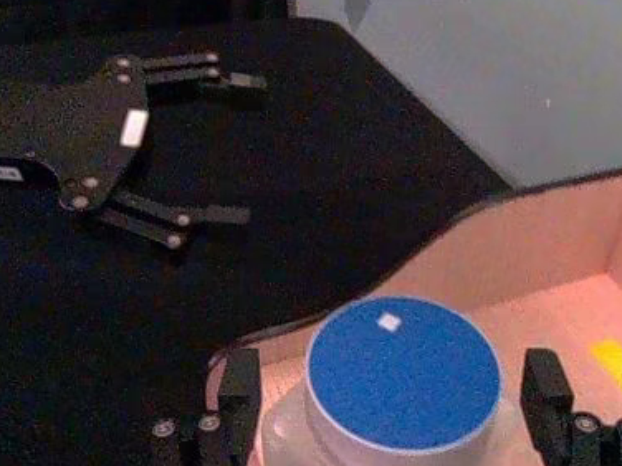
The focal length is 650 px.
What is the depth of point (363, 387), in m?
0.146
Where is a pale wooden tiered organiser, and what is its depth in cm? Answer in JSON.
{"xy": [573, 266], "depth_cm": 28.6}
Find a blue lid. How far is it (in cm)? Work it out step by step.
Location: (404, 374)
Opposite edges: (308, 374), (500, 374)
Apparent size = 500 − 308 = 192 px
Actual size ≈ 4.3 cm
Distance = focal length × actual size / apparent size = 650 × 4.3 / 192 = 14.6 cm
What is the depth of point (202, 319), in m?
0.376
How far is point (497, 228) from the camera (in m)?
0.254
